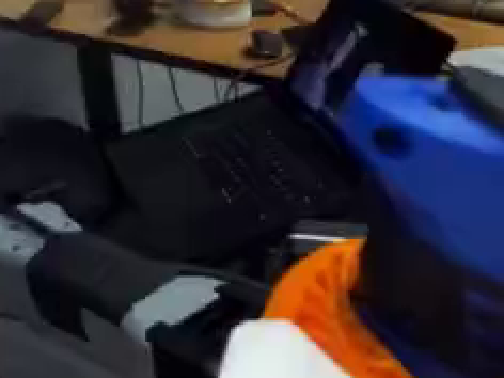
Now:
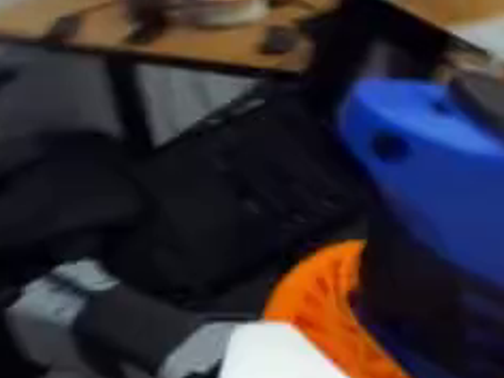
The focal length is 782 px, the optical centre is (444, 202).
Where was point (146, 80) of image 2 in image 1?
[120, 74]
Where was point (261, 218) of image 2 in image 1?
[235, 212]
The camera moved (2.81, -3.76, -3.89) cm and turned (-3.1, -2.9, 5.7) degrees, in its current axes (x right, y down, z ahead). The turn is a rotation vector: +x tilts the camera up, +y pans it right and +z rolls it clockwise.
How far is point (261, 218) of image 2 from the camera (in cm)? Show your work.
Same point in image 1: (235, 212)
Lens distortion: small
Without the rotation = (235, 212) rotated by (3.1, 2.9, -5.7) degrees = (277, 188)
Disparity in y = 188 - 218 = -30 px
Pixels from centre = 188 - 202 = -14 px
Depth = (focal length * move down - pixels from centre * move ahead) / disparity = (782 * (-3.76) - (-14) * (-3.89)) / (-30) = (-2940.32 - 54.46) / (-30) = -2994.78 / (-30) = 99.8 cm
